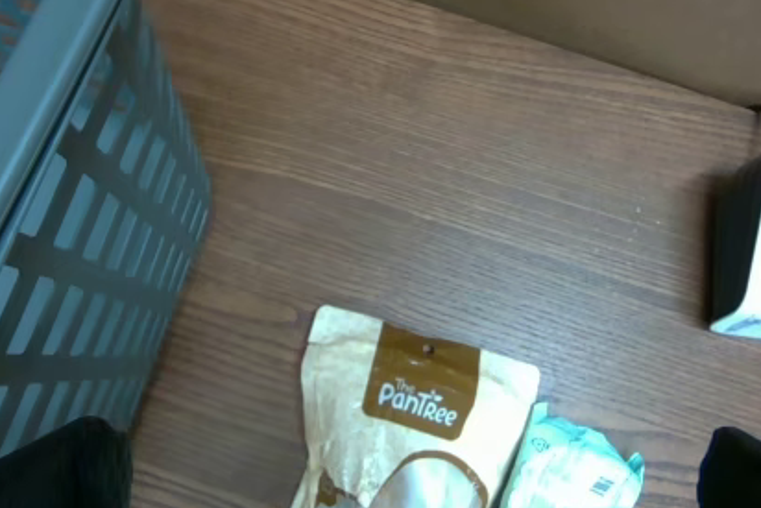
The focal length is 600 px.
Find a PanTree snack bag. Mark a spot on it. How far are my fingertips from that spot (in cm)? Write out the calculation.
Where the fingertips would meet: pixel (404, 454), depth ≈ 9.5 cm
PanTree snack bag: pixel (418, 399), depth ≈ 36.8 cm
Ahead = object depth - fingertip depth = 36.8 - 9.5 = 27.3 cm
Right of the fingertips ≈ 0.6 cm
Down from the fingertips ≈ 6.3 cm
Total distance = √(ahead² + right² + down²) = √(27.3² + 0.6² + 6.3²) = 28.0 cm
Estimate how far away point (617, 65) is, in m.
0.464
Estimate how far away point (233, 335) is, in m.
0.402
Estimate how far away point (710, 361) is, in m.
0.417
